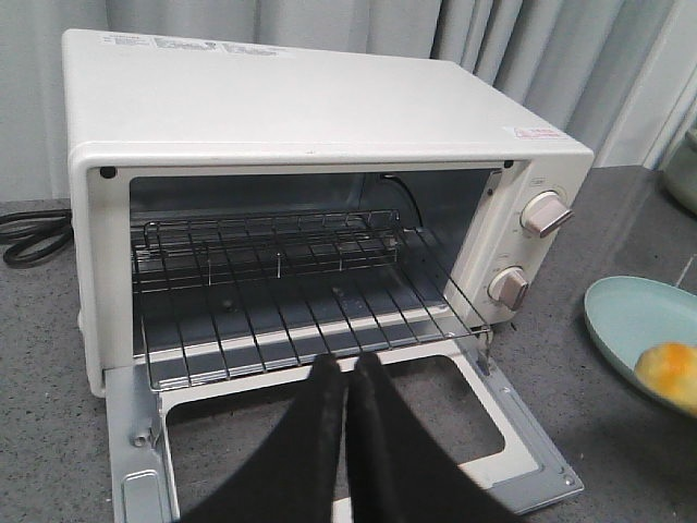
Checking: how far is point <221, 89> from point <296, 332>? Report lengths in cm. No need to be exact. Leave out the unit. 18
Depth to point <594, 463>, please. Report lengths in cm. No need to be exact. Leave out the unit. 41
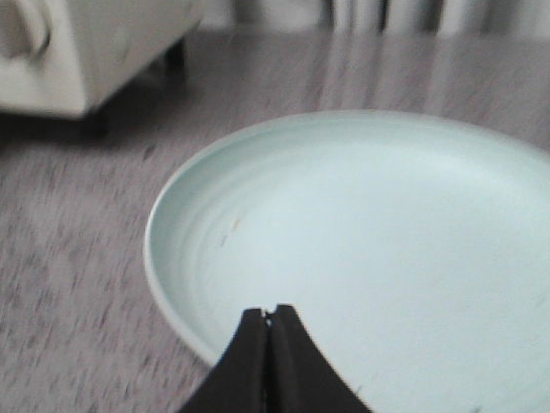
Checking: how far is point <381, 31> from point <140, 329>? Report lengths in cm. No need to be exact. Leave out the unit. 47
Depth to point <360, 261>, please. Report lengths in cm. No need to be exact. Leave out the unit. 23
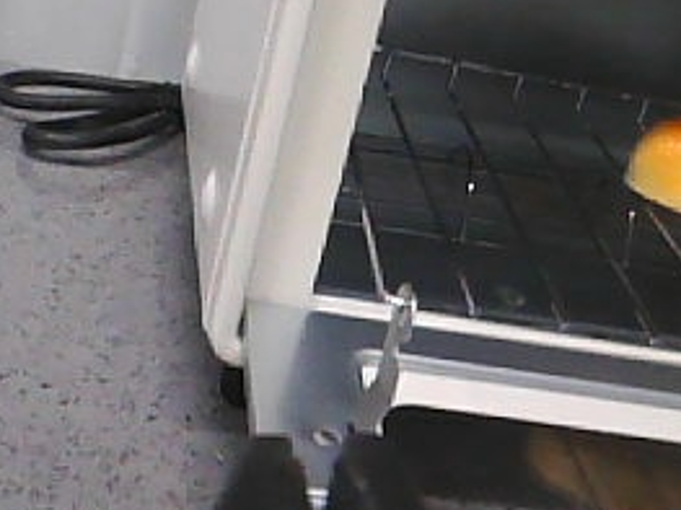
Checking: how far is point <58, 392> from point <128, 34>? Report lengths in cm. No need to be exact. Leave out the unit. 28
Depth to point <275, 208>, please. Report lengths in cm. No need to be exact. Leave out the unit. 33
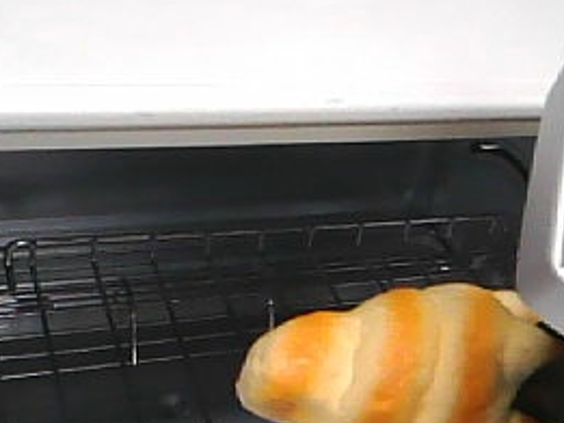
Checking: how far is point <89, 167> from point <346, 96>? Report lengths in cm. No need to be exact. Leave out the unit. 22
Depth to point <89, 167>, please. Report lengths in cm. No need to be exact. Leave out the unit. 50
